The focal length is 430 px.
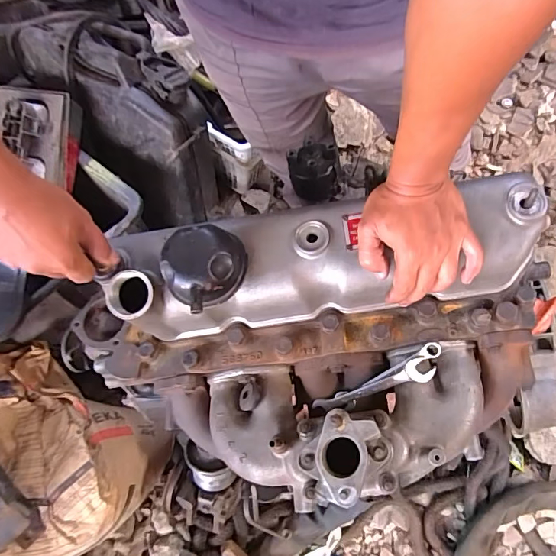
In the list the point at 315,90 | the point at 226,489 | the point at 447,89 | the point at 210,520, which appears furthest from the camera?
the point at 210,520

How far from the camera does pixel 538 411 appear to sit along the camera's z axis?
0.598m

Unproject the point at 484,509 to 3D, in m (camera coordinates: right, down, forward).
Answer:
(0.431, 0.481, 0.846)

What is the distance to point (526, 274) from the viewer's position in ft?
1.537

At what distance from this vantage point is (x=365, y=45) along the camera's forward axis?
50.9cm

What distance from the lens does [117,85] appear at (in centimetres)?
86.9

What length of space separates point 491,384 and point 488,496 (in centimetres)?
55.8

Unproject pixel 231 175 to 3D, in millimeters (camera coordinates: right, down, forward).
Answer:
(-105, -255, 1110)

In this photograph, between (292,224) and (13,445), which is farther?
(13,445)

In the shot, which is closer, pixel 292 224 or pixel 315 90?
pixel 292 224

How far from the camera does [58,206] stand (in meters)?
0.403

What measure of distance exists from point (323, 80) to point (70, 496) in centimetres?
78.2

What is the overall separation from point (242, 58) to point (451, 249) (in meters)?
0.380

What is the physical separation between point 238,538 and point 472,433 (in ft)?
2.105

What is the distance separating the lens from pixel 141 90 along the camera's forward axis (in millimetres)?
861

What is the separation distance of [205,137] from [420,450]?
74.5 cm

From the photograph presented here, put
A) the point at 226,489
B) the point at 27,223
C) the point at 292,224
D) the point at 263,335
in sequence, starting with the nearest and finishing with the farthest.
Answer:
the point at 27,223
the point at 292,224
the point at 263,335
the point at 226,489

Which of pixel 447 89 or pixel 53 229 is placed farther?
pixel 53 229

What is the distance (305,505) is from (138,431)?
0.538 meters

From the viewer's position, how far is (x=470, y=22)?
23.8 cm

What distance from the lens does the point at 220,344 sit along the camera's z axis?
531 mm

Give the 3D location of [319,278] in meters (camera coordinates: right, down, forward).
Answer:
(0.046, 0.001, 0.450)

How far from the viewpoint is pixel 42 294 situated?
786 mm
